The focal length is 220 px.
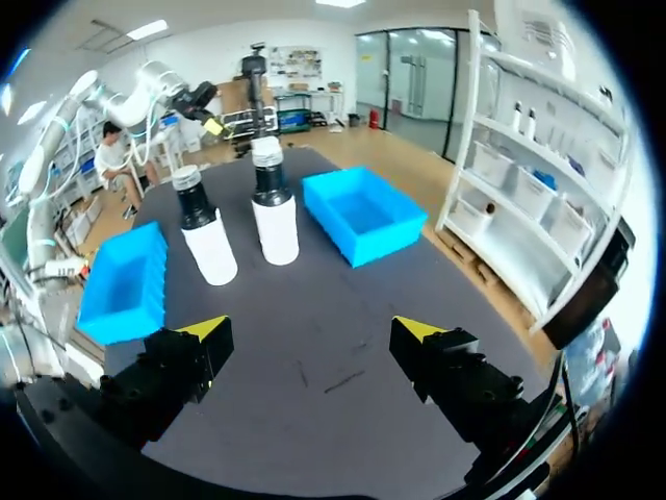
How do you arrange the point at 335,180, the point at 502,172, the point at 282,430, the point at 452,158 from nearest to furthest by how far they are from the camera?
the point at 282,430, the point at 335,180, the point at 502,172, the point at 452,158

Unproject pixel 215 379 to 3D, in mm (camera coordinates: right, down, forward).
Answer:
(-139, 181, 228)

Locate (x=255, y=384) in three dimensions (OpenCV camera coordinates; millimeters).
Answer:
(-83, 180, 231)

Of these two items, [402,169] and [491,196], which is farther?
[402,169]

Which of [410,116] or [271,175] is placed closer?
[271,175]

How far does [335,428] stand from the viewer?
19.2 centimetres

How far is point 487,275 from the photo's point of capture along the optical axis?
1221mm

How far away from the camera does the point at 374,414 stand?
204mm

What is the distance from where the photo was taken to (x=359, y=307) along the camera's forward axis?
1.059ft

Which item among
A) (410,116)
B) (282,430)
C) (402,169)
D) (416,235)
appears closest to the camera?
(282,430)

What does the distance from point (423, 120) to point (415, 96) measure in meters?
0.476

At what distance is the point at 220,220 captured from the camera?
0.291 meters

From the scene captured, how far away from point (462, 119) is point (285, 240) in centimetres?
354.8

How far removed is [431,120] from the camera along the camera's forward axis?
2967 millimetres

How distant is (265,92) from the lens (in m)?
2.941

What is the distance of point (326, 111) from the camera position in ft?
13.858

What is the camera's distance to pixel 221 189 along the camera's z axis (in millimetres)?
594

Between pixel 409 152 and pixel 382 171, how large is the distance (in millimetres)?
1047

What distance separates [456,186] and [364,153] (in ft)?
6.076

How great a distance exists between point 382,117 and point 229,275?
4.715 m

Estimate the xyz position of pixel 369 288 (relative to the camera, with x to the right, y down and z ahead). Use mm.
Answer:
(80, 72, 349)

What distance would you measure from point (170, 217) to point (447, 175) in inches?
123.02

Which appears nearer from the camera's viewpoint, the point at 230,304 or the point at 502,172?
the point at 230,304
